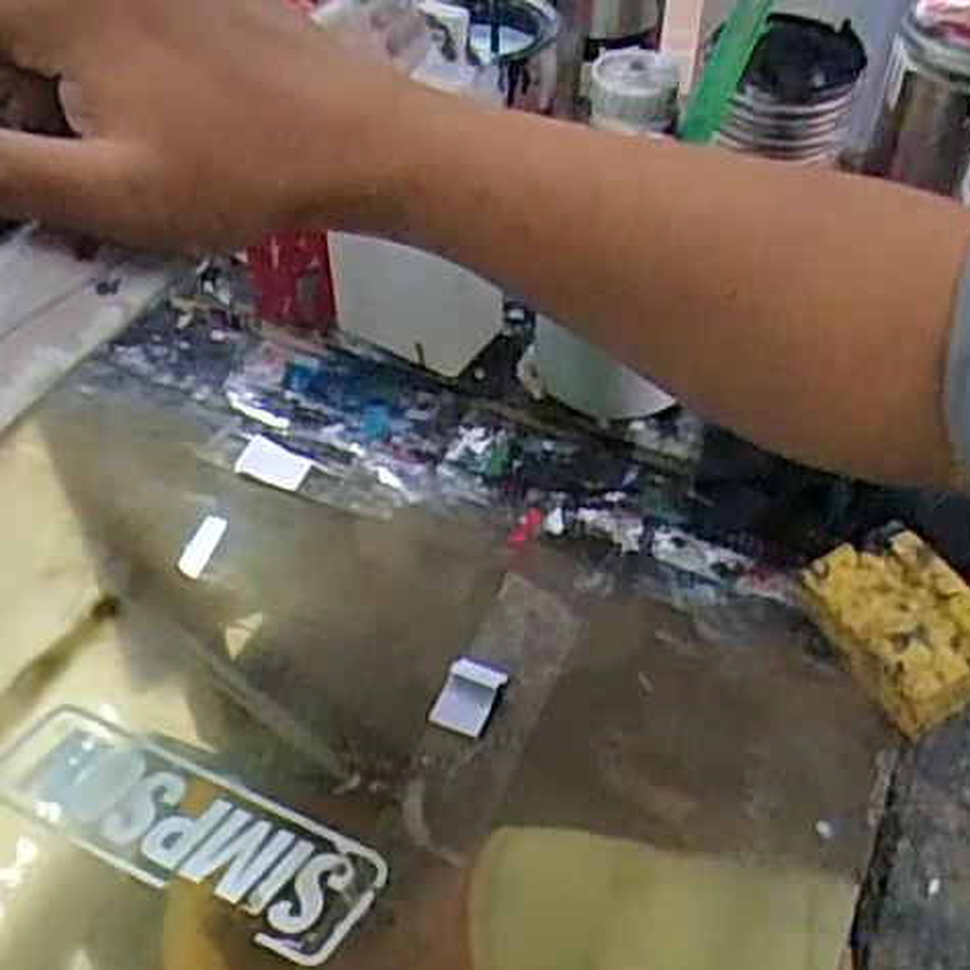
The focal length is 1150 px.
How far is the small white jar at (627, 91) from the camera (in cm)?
80.5
